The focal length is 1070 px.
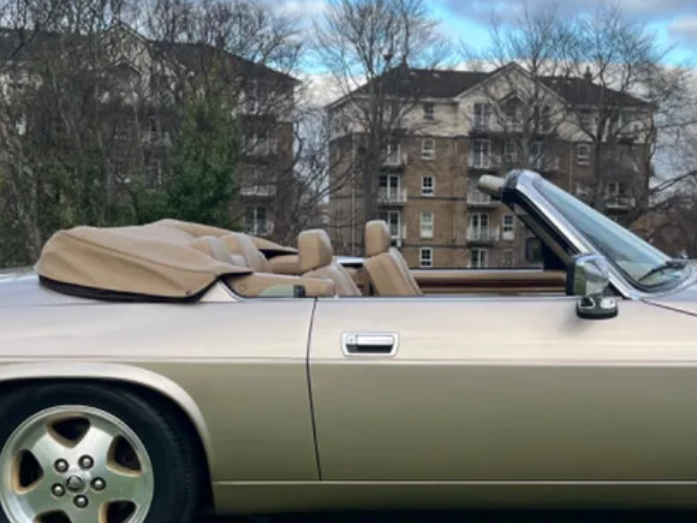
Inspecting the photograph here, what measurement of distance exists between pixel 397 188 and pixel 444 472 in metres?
46.5

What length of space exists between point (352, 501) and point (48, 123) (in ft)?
89.3

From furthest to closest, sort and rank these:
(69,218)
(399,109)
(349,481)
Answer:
1. (399,109)
2. (69,218)
3. (349,481)

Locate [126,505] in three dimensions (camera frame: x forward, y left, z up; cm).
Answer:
(373, 77, -85)

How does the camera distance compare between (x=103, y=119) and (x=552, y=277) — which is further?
(x=103, y=119)

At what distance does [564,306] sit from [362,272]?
1.09 metres

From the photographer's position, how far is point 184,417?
12.0 ft

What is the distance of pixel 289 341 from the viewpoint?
3.56 meters

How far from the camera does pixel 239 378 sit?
3.55m

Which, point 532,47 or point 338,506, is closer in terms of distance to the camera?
point 338,506

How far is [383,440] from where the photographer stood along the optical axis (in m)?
3.50

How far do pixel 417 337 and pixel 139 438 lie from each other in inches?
38.9

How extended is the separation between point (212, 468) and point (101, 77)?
27361 millimetres

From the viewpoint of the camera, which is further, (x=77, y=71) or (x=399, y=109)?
(x=399, y=109)

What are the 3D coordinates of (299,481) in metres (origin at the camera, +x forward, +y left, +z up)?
(3.59, 0.17, -0.74)

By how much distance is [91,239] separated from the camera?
12.8 feet

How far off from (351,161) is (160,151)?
12296mm

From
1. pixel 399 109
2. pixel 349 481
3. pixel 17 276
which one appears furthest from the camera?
pixel 399 109

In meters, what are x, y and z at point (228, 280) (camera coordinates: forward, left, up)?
(3.82, 0.41, -0.07)

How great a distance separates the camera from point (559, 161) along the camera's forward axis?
46440 mm

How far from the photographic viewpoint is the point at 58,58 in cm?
2942

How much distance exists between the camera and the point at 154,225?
4.31 metres

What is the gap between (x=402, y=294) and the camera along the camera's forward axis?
164 inches
